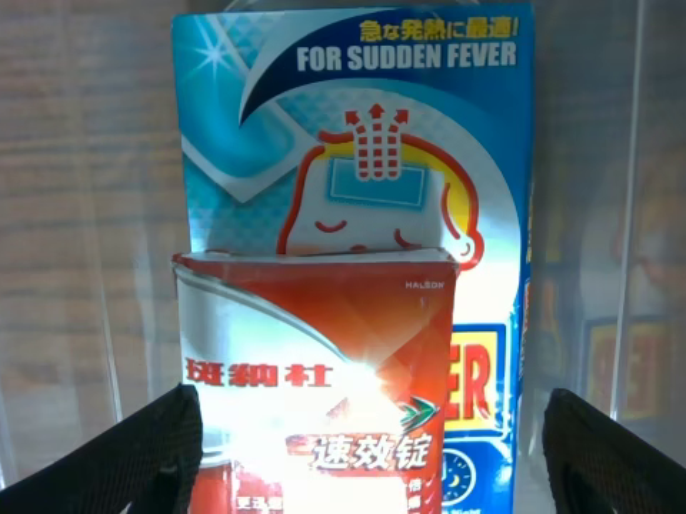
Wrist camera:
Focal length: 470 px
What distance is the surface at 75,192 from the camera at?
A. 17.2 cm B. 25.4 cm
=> A.
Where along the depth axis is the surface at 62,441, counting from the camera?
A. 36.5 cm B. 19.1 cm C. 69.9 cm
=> B.
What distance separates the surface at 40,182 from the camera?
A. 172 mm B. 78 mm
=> A.
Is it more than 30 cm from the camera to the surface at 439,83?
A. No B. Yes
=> A.
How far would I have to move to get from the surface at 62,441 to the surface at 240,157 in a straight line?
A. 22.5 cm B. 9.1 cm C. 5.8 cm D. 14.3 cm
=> D.
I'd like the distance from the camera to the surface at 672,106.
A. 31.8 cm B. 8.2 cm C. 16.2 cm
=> C.
